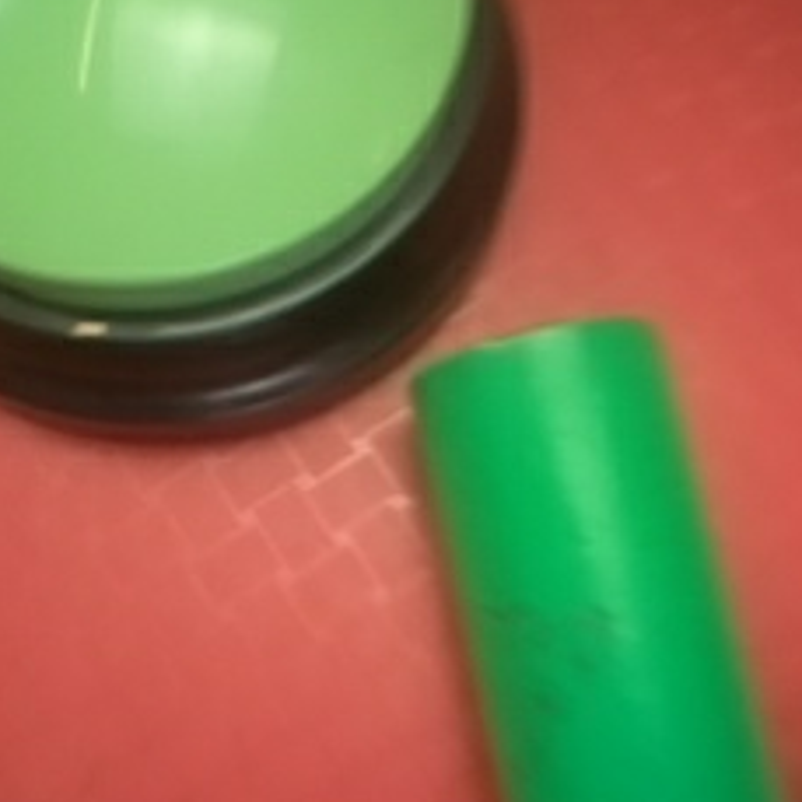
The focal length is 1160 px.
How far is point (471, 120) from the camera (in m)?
0.130
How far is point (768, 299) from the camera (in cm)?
15.7
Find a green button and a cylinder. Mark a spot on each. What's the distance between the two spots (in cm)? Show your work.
Green button: at (131, 5), depth ≈ 11.3 cm
Cylinder: at (604, 632), depth ≈ 11.5 cm
Offset in the image plane ≈ 7.8 cm
Depth offset = 11.5 - 11.3 = 0.2 cm
Total distance = √(offset in the image plane² + depth offset²) = √(7.8² + 0.2²) = 7.8 cm
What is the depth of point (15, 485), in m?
0.138
